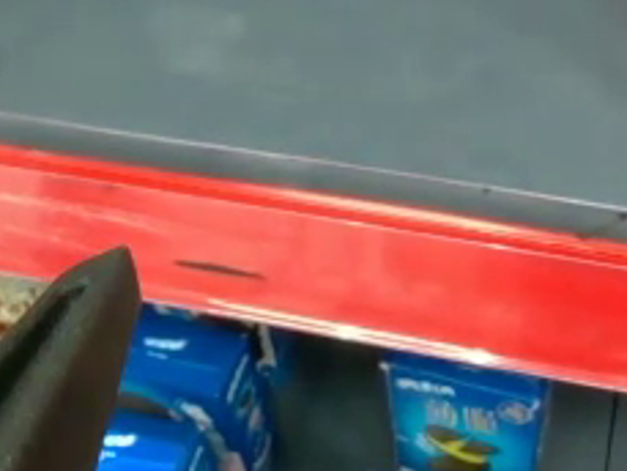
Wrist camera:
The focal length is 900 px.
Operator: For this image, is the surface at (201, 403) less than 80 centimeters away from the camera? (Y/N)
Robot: Y
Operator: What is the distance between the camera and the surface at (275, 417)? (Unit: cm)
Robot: 62.6 centimeters
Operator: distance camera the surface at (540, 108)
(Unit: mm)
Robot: 257 millimeters
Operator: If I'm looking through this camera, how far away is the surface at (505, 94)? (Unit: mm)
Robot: 262 millimeters
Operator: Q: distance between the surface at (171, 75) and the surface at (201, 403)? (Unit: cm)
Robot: 27.6 centimeters
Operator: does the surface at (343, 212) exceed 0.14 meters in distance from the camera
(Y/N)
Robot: Y
